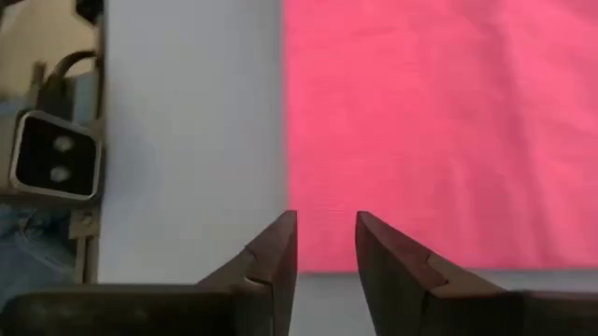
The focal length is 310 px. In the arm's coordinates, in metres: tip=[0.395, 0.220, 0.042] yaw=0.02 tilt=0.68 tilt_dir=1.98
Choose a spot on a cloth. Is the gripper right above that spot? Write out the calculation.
Cloth: at (443, 103)
Spot straight below the gripper: (349, 229)
Error right in the picture ≈ 0.050 m
Error up in the picture ≈ 0.064 m
Picture right, in the arm's axes = (cos(yaw), sin(yaw)) = (cos(0.02), sin(0.02)) = (1.000, 0.020)
Picture up, in the arm's axes = (-sin(yaw), cos(yaw)) = (-0.020, 1.000)
Move = error right × picture right + error up × picture up = 0.050 × (1.000, 0.020) + 0.064 × (-0.020, 1.000) = (0.049, 0.065) m
Target = tip + move = (0.395, 0.220) + (0.049, 0.065) = (0.444, 0.285) m
Distance to move = √(0.049² + 0.065²) = 0.081 m
Lined up (within 0.02 m)? 0.081 ≥ 0.02, so no
